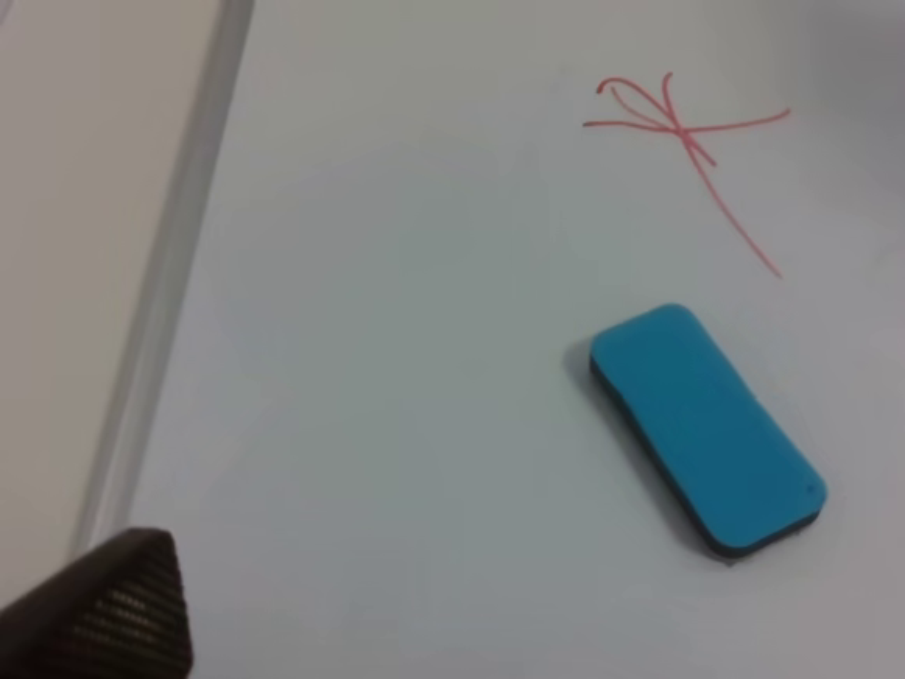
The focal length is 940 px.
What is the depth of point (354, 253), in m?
0.433
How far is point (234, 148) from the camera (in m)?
0.461
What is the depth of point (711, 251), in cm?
42.2
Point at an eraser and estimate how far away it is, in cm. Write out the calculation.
Location: (709, 425)
Endpoints: (634, 317), (780, 534)
Apparent size = √((780 - 634)² + (534 - 317)²) = 262 px
Physical size ≈ 10.4 cm
Distance from the camera = focal length · physical size / apparent size = 940 · 10.4 / 262 = 37.3 cm
